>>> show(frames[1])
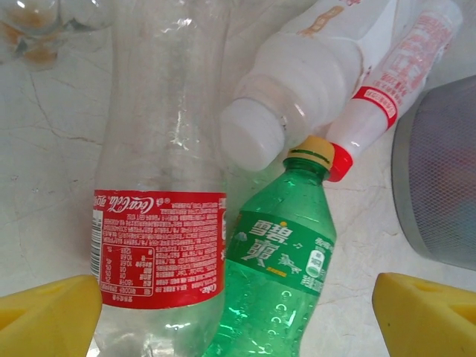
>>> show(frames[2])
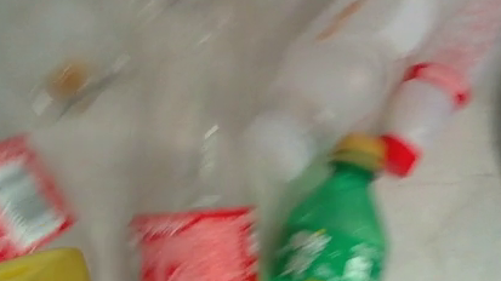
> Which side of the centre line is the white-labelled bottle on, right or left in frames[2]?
Right
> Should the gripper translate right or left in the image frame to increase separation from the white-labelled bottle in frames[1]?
Left
